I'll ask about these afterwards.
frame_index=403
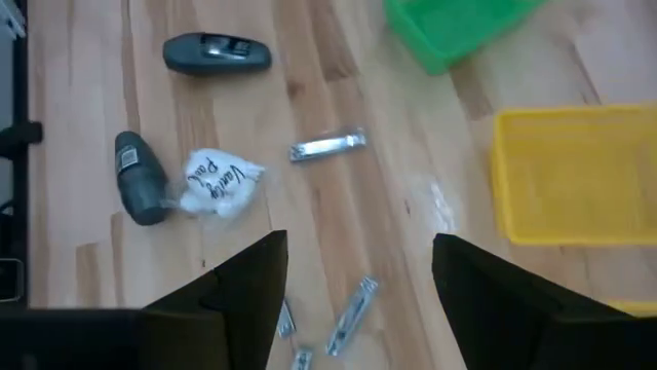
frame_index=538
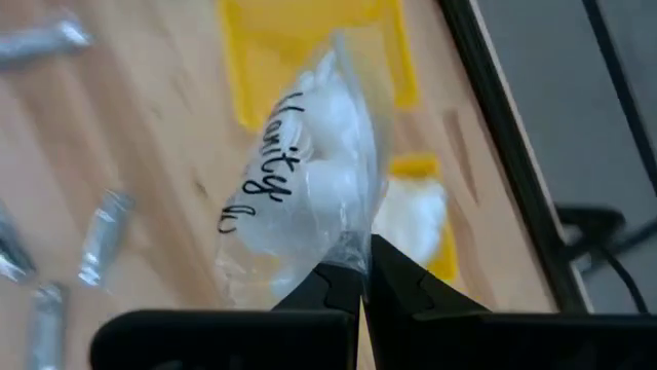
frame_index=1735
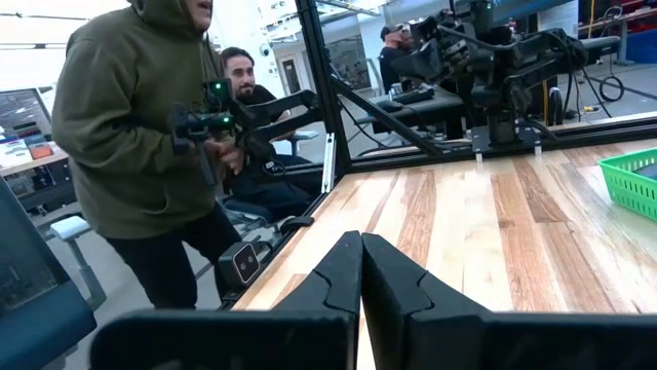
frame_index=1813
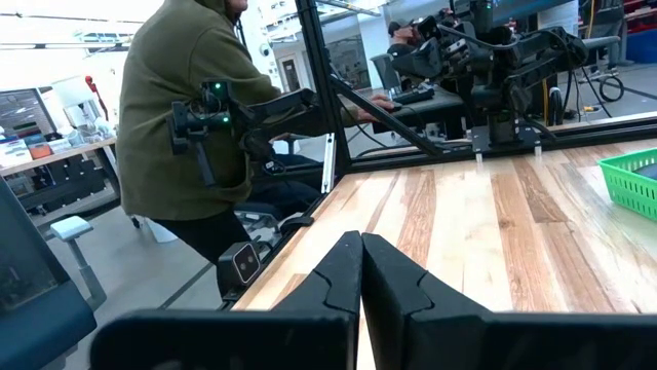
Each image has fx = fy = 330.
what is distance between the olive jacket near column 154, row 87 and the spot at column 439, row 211 ~25.0 in
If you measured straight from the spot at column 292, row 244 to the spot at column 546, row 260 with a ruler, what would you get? I get 13.8 in.
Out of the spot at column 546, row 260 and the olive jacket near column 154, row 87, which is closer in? The closer one is the spot at column 546, row 260.
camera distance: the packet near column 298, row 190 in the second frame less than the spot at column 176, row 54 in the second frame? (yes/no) Yes.
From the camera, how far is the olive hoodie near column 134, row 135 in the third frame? Roughly 27.1 in from the viewpoint.
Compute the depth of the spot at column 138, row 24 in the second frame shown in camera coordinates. It's about 11.6 in away.
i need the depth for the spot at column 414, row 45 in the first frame Approximately 13.6 in.
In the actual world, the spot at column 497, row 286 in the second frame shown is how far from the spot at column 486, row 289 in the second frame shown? Straight line: 0.6 in.
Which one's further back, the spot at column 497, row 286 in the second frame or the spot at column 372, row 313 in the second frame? The spot at column 497, row 286 in the second frame is the more distant one.
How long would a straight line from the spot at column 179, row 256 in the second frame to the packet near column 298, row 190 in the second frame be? It comes to 9.1 in.
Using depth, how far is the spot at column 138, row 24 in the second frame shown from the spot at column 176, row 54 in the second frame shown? approx 1.6 in
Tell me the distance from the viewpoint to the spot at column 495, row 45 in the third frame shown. It's 23.9 in away.
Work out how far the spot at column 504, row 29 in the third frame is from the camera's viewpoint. 23.5 in, roughly.
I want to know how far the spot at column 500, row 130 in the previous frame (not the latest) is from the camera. Looks like 26.5 in.
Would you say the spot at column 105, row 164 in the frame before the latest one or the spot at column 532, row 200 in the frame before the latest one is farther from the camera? The spot at column 105, row 164 in the frame before the latest one is the more distant one.
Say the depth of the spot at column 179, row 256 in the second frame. Maybe 11.5 in.
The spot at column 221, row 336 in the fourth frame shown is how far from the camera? Roughly 1.4 in from the viewpoint.
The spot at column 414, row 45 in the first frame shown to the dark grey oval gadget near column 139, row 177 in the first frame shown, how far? About 12.2 in apart.
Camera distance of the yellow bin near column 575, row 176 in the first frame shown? I'd say 12.4 in.
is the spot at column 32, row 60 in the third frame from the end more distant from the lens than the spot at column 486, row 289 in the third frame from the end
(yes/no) No.
